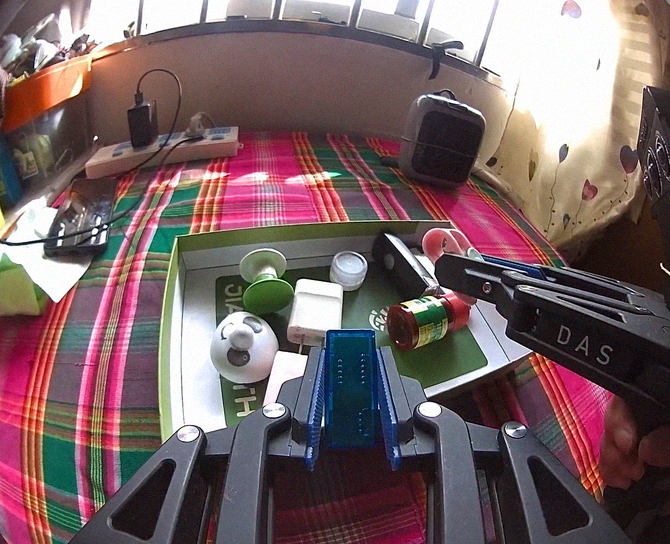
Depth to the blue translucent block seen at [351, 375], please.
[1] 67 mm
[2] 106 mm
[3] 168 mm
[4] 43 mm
[2]
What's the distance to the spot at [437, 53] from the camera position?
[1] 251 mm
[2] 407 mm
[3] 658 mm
[2]
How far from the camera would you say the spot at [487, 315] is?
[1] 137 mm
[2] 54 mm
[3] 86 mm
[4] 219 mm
[4]
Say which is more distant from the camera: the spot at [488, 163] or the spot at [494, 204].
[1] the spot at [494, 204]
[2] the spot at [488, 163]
[2]
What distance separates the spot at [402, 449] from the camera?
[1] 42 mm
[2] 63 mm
[2]
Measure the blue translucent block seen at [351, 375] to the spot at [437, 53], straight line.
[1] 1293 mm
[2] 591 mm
[2]
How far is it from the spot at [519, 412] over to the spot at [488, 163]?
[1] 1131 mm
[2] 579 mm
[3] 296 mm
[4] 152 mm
[2]
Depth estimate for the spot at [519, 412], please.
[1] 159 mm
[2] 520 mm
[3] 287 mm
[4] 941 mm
[1]
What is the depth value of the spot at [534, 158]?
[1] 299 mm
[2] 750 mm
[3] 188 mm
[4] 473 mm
[4]
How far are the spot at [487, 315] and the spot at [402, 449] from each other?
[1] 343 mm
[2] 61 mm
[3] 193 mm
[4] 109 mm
[3]
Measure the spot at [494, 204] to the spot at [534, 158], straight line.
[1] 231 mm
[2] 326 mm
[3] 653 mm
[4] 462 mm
[1]
